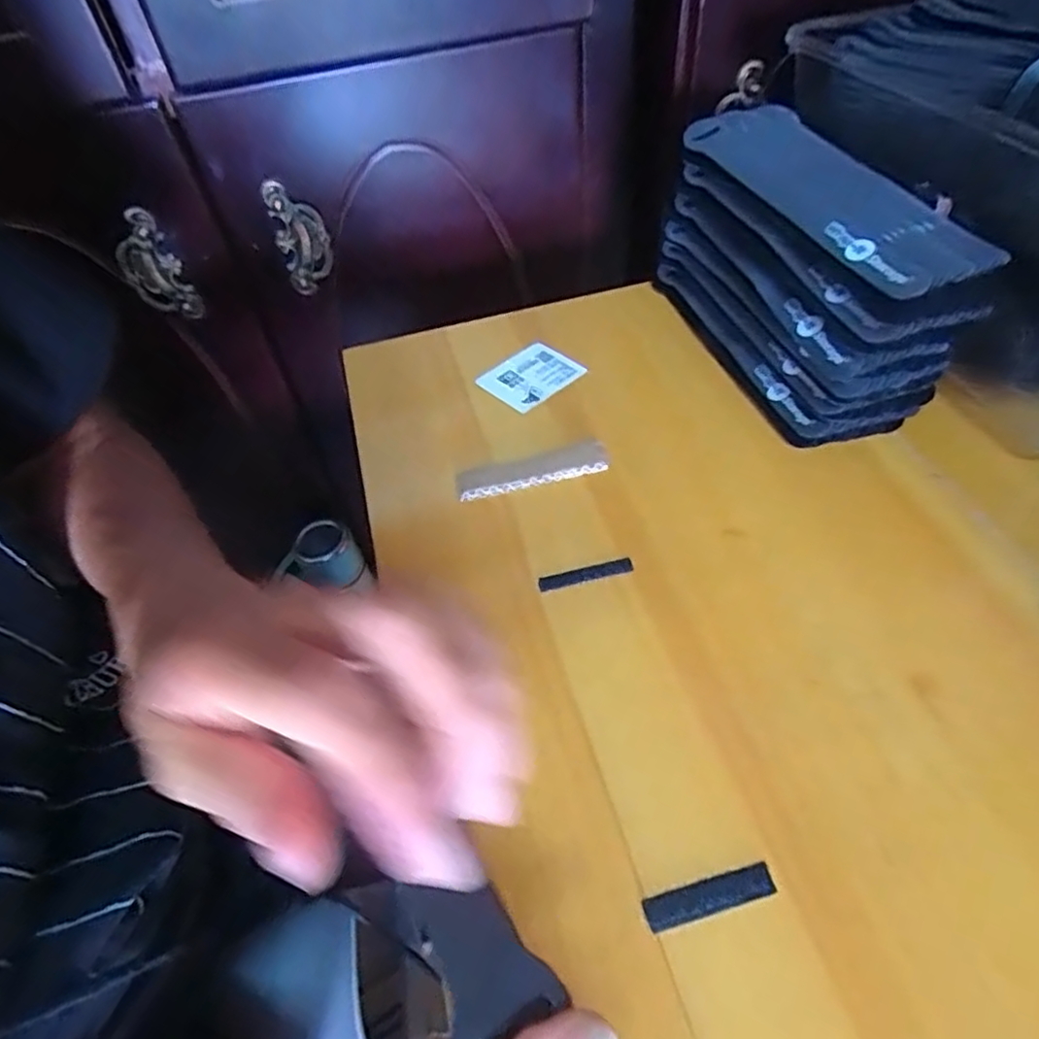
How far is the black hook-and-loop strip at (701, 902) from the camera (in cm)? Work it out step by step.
Endpoints: (645, 919), (772, 877)
Actual size ≈ 4.7 cm
Size in the image = √((772 - 645)² + (919 - 877)²) = 134 px
Focal length ≈ 660 px
Distance = focal length × actual size / size in the image = 660 × 4.7 / 134 = 23.1 cm
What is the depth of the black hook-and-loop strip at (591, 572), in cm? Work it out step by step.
Endpoints: (537, 586), (633, 563)
Actual size ≈ 4.9 cm
Size in the image = √((633 - 537)² + (586 - 563)²) = 99 px
Distance = focal length × actual size / size in the image = 660 × 4.9 / 99 = 32.7 cm
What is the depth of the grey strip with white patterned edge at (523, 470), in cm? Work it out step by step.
Endpoints: (455, 488), (607, 452)
Actual size ≈ 8.8 cm
Size in the image = √((607 - 455)² + (488 - 452)²) = 156 px
Distance = focal length × actual size / size in the image = 660 × 8.8 / 156 = 37.2 cm
